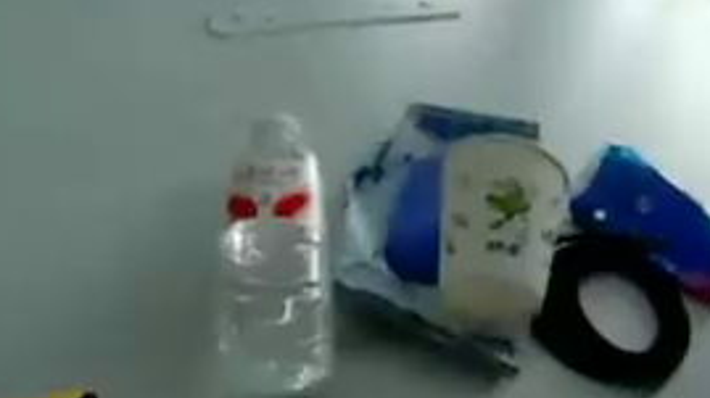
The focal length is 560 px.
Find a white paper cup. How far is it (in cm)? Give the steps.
Pixel: (508, 185)
Endpoints: (499, 333), (507, 136)
Apparent span = √((507 − 499)² + (333 − 136)²) = 197 px
Actual span ≈ 10.2 cm
Depth = focal length × actual span / apparent span = 560 × 10.2 / 197 = 29.0 cm
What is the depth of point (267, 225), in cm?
25.7
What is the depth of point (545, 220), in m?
0.28
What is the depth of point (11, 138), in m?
0.35
